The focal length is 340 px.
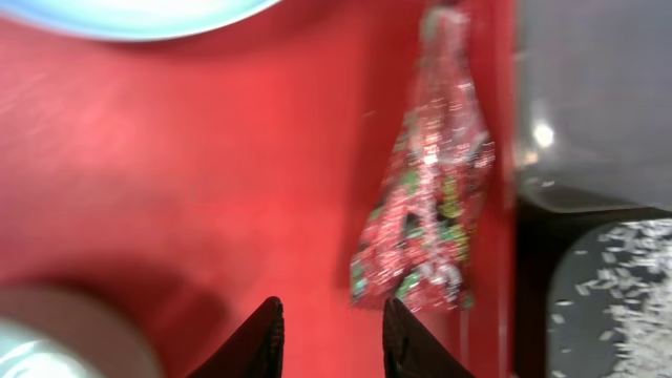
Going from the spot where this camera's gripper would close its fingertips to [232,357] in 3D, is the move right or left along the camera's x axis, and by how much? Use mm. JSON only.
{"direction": "left", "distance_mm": 18}

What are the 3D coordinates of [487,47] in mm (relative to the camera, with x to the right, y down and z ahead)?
(64, -58, 139)

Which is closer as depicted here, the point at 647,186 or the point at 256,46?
the point at 256,46

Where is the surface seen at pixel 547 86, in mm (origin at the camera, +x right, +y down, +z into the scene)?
(94, -44, 148)

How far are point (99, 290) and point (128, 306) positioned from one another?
13mm

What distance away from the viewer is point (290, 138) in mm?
143

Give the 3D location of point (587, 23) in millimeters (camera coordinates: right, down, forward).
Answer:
(112, -72, 149)

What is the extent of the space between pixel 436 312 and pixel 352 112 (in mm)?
99

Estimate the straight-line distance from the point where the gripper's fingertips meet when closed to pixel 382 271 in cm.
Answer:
5.8

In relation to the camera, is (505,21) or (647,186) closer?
(505,21)

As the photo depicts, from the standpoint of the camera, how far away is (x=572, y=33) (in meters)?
0.148

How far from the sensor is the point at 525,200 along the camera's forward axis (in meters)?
0.152

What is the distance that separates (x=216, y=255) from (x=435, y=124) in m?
0.108

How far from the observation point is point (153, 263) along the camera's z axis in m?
0.143

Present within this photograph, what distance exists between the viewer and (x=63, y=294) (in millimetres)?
140

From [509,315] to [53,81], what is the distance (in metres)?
0.211

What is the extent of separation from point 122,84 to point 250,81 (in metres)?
0.050

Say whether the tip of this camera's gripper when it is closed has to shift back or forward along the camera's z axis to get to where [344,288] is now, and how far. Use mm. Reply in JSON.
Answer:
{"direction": "forward", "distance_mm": 59}

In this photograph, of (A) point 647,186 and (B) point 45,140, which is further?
(A) point 647,186

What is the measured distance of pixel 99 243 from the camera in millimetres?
139

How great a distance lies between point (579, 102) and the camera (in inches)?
5.92

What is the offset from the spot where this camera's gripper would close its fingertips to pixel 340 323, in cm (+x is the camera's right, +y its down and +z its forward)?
(0.4, 2.7, 6.1)

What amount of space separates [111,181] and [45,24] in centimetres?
6.3

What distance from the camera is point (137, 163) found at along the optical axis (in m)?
0.137

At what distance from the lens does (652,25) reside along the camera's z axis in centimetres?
15.2
